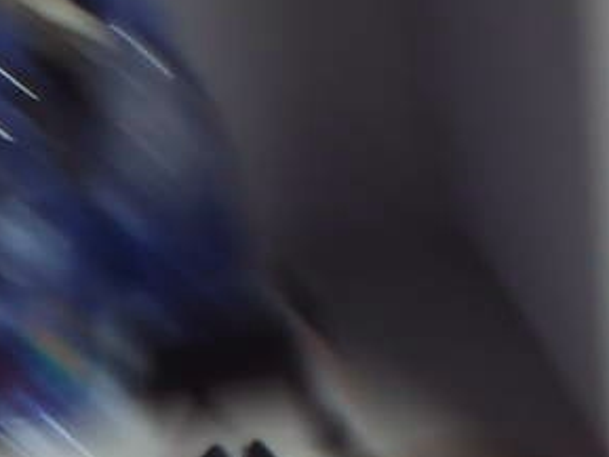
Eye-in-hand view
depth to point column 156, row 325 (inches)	19.2
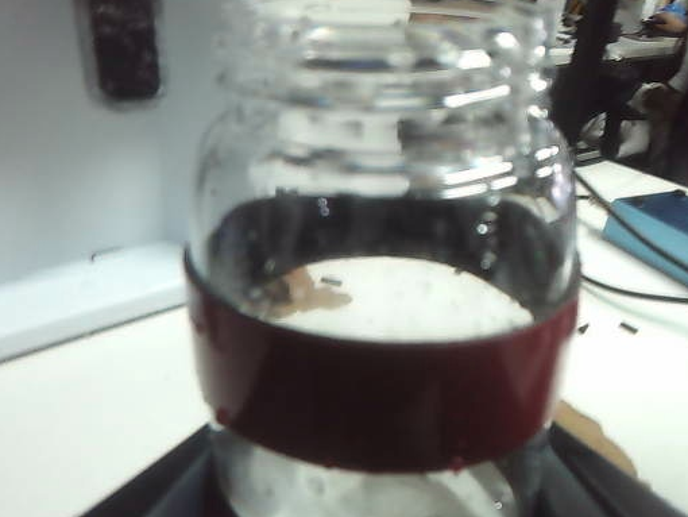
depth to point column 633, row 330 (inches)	17.0
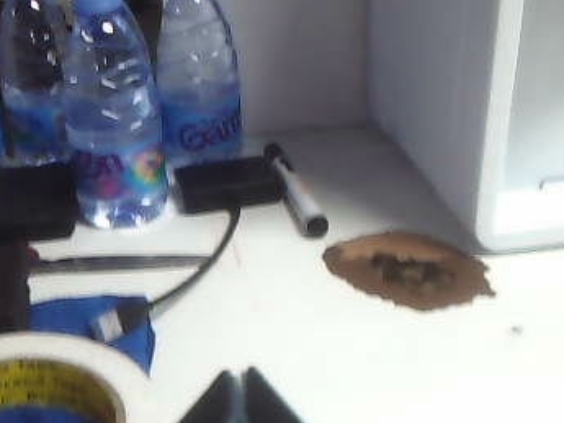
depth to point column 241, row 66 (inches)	26.6
